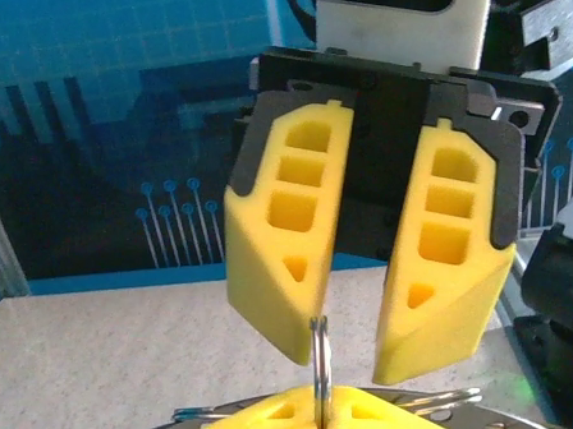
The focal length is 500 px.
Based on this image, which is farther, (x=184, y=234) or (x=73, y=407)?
(x=184, y=234)

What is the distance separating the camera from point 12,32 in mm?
681

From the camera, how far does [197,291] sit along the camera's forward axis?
0.707 meters

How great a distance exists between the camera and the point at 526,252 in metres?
0.647

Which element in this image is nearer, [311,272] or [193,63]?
[311,272]

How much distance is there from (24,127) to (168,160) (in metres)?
0.208

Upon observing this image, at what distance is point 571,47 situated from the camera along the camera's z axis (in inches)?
8.90

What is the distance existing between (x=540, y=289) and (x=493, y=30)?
24.7 centimetres

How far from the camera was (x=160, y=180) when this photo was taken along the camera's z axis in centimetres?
74.6

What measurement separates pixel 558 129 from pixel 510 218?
63.1cm

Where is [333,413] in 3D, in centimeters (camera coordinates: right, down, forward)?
(0.7, 3.2, 7.7)

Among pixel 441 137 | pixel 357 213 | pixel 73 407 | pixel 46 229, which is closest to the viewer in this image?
pixel 441 137

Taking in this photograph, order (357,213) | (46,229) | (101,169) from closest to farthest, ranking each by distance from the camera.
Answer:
(357,213)
(101,169)
(46,229)

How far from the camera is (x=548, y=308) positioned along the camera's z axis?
0.385 meters

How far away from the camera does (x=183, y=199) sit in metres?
0.754

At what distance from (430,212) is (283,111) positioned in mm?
47

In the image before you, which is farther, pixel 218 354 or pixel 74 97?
pixel 74 97

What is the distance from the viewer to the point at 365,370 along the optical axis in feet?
1.650

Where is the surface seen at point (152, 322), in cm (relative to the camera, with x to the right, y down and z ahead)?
(-17.3, 14.1, 65.2)

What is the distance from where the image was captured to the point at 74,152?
742mm

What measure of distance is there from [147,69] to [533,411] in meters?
0.605

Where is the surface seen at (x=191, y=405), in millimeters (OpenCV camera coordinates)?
(-96, 193, 500)

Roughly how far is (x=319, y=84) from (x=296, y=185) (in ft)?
0.138
